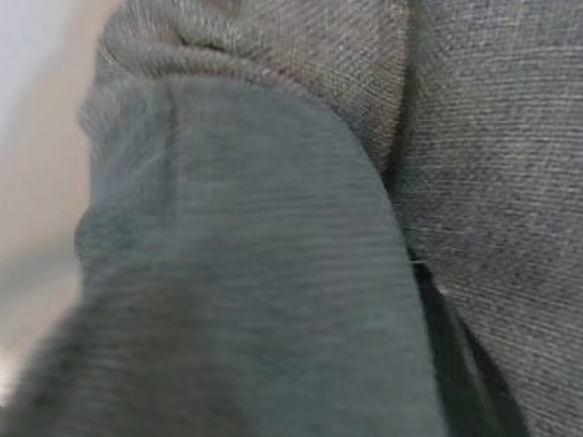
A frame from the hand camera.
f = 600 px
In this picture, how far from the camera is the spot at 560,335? 91 millimetres
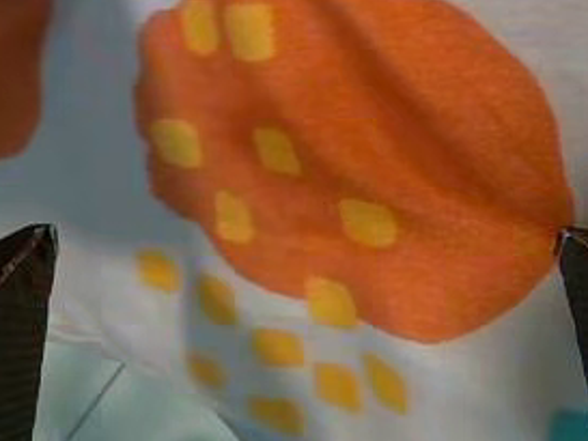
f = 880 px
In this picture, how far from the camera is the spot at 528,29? 100 millimetres
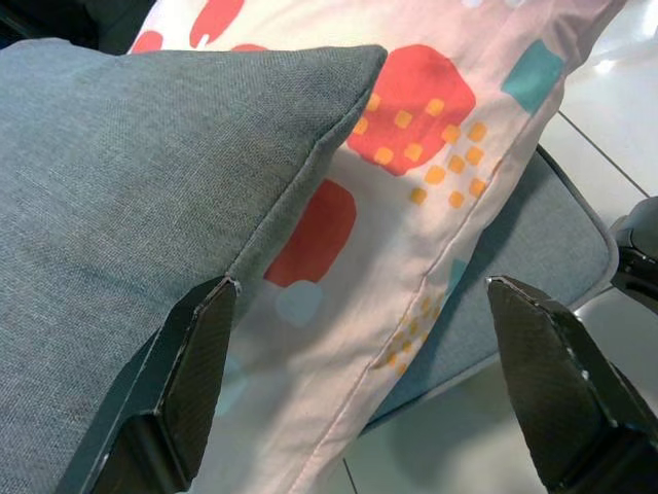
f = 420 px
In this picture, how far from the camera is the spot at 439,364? 296 millimetres
